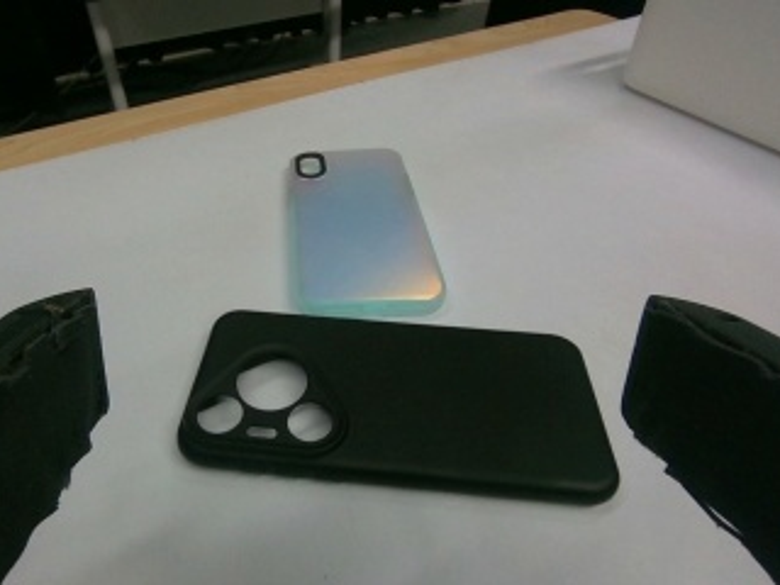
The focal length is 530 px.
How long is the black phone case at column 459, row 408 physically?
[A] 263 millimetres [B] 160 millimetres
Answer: [B]
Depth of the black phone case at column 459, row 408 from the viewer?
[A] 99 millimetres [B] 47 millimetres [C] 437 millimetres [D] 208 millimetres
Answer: [D]
